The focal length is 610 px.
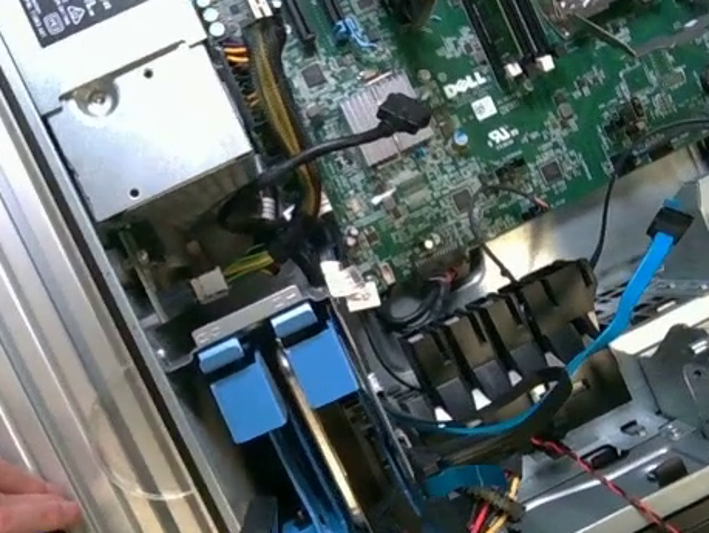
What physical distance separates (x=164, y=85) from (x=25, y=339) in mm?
237

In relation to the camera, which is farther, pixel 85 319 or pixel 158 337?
pixel 85 319

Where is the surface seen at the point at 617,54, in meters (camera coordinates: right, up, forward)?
(0.162, 0.131, 0.394)

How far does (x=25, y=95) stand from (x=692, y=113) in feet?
1.259

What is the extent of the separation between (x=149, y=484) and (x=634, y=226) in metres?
0.355

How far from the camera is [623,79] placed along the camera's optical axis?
1.295ft

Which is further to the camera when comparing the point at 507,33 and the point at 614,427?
the point at 507,33

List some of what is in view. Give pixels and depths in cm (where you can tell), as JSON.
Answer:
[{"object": "blue data cable", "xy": [646, 271]}, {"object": "grey power-supply box", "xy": [105, 47], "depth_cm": 21.2}]

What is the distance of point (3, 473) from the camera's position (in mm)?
331

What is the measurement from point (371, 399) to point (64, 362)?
231 mm

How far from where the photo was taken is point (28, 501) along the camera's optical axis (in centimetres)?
32.7

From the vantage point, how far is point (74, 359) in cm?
37.4

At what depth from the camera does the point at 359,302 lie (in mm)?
315

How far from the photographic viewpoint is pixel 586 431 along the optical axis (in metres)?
0.304

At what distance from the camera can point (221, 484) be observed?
21.9cm

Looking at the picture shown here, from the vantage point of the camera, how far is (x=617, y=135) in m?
0.394

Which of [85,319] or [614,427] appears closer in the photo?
[614,427]

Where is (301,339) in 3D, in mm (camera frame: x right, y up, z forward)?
(-21, -28, 235)
